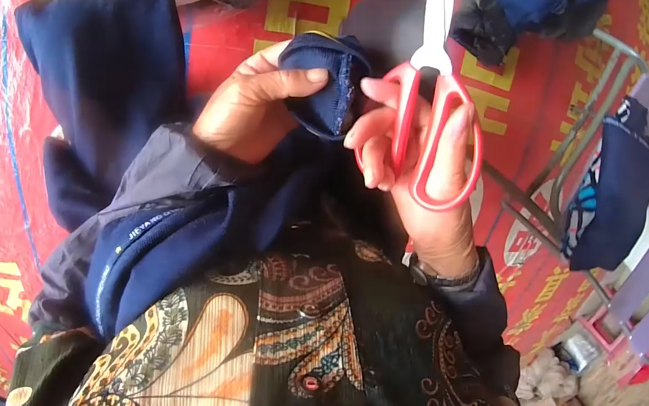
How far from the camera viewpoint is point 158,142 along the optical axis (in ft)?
0.76

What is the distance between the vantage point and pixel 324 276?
236 millimetres

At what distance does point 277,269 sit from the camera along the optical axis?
23.2 cm

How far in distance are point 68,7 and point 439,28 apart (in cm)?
32.8

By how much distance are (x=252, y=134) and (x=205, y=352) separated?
0.500ft

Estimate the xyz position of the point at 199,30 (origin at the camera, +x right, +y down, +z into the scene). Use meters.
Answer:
(-0.252, -0.361, 0.616)

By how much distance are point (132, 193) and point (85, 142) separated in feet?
0.33

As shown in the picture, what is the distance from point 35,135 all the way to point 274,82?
2.637 feet

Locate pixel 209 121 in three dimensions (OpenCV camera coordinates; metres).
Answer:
(-0.081, -0.057, 0.227)

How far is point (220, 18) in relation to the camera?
609 millimetres

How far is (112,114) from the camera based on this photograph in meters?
0.26

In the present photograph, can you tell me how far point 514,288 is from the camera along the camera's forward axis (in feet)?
4.48

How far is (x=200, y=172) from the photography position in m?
0.22

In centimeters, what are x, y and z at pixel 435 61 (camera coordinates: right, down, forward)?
(7.9, -9.3, 21.0)

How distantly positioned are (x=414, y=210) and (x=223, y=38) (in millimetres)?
575

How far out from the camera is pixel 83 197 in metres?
0.27

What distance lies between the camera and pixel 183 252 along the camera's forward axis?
7.90 inches

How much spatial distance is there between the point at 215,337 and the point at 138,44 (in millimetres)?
259
